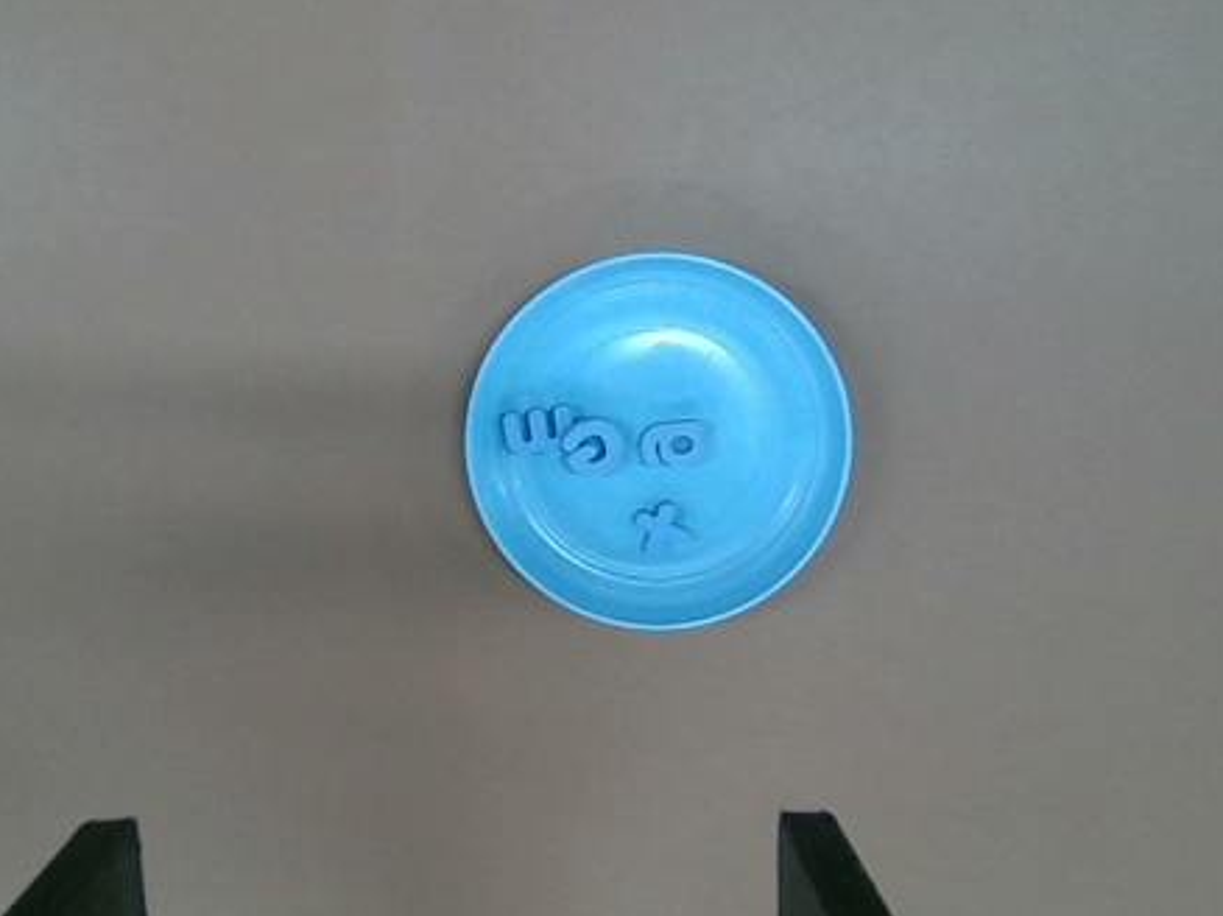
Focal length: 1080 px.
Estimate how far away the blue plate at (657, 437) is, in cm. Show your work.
Actual span: about 19.7 cm
Edge pixels: (467, 442), (850, 442)
Apparent span = 850 - 467 = 383 px
Distance = focal length * actual span / apparent span = 1080 * 19.7 / 383 = 55.6 cm
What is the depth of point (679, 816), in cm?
61.9
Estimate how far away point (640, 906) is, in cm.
63.1
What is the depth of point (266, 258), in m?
0.585
